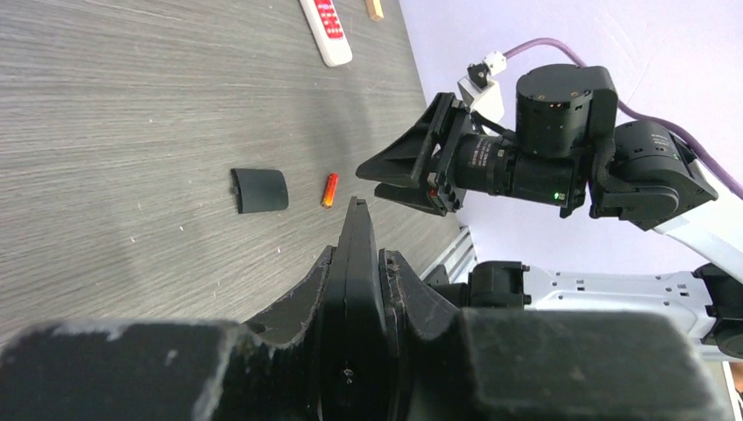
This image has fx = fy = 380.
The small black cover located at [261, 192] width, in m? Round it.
0.04 m

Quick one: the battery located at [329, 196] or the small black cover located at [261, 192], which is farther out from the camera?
the battery

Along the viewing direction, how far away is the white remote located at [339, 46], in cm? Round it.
48 cm

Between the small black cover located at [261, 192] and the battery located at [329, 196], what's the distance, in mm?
98 mm

